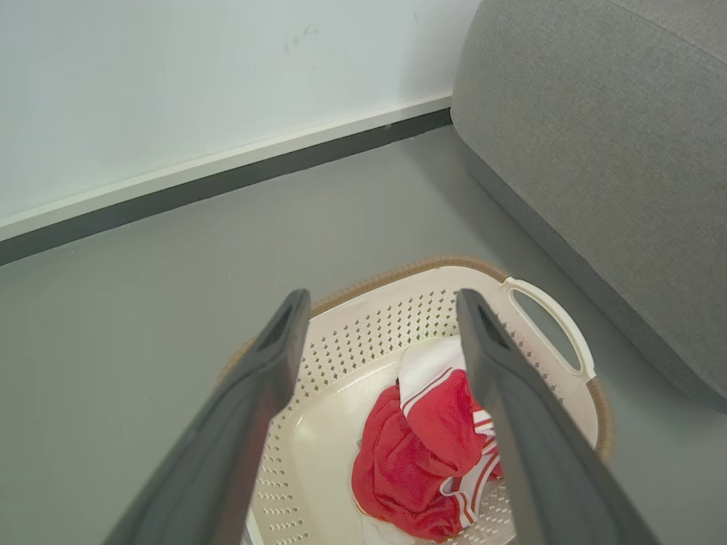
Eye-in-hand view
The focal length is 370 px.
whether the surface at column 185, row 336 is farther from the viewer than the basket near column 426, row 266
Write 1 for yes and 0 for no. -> 1
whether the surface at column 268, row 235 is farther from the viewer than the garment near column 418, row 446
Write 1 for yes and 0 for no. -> 1
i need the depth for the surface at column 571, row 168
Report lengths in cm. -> The surface at column 571, row 168 sits about 38.9 centimetres away.
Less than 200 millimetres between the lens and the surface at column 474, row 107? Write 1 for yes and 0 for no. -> 0
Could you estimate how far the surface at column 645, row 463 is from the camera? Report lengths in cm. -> 39.1 centimetres or so.
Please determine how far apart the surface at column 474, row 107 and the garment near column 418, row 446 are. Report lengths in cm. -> About 42.6 centimetres, straight-line.
